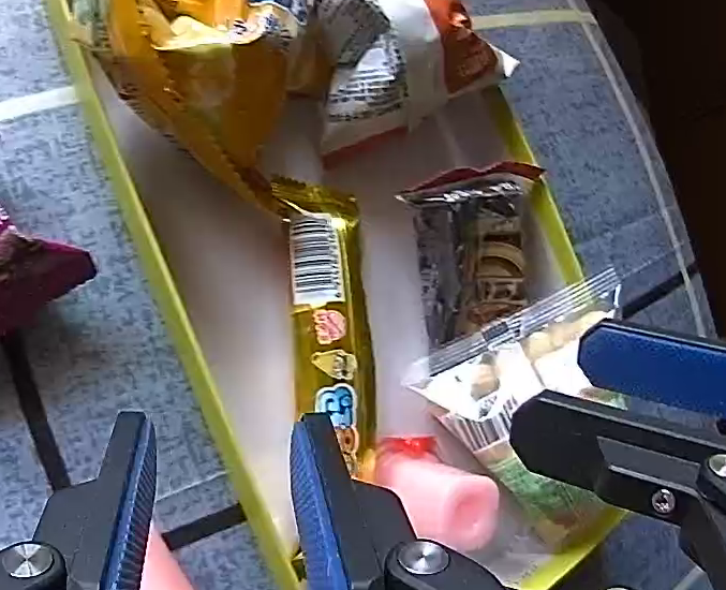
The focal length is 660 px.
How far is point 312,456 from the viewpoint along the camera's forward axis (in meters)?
0.108

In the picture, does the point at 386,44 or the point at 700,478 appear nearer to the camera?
the point at 700,478

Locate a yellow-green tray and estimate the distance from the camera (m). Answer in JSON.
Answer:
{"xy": [162, 285], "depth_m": 0.189}

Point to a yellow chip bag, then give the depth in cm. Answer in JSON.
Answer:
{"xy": [201, 41], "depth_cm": 17.1}

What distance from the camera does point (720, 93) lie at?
2.571 ft

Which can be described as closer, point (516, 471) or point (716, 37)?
point (516, 471)

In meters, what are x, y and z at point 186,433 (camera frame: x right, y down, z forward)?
(-0.057, 0.046, 0.207)

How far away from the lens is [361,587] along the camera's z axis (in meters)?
0.078

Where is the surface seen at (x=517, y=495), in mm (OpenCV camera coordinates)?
(56, 69, 220)

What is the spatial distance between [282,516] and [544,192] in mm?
158

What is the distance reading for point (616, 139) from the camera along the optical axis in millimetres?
335

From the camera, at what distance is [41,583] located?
0.228 ft

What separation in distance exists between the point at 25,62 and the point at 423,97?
14.3 centimetres

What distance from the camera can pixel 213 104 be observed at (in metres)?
0.179

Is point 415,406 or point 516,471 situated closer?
point 516,471

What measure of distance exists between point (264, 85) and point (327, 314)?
74mm

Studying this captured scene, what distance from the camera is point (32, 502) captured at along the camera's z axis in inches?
7.08

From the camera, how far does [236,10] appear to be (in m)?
0.187

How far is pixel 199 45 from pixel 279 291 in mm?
91
